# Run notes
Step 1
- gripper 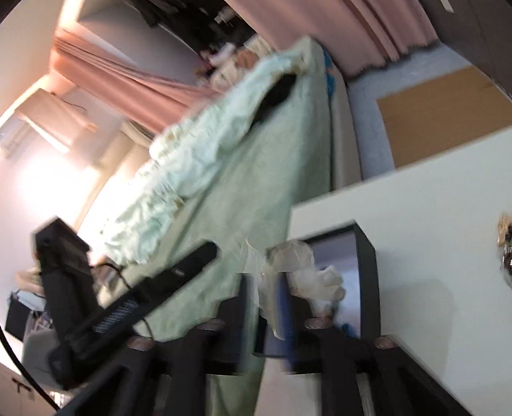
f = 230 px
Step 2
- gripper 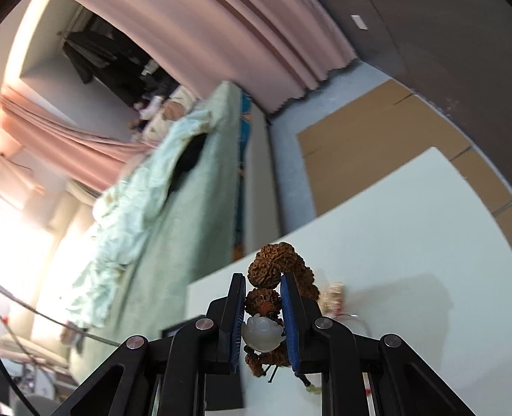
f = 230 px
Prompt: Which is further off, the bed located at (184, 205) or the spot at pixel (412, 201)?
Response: bed located at (184, 205)

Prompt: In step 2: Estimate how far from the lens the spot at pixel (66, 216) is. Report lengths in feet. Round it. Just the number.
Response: 6

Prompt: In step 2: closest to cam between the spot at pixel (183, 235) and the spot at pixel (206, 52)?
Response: spot at pixel (183, 235)

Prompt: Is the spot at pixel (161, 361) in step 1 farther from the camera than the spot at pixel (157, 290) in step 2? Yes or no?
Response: no

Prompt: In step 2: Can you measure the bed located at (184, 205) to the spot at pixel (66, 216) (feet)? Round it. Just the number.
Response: 7

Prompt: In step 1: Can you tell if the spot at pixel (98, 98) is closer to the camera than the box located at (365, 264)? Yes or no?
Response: no

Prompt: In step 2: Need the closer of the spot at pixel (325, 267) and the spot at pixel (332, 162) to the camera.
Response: spot at pixel (325, 267)

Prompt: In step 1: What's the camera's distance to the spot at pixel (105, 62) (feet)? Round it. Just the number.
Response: 5

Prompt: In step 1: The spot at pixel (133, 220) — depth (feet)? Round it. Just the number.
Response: 4

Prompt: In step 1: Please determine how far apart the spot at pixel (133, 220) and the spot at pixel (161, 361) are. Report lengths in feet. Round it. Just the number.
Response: 4

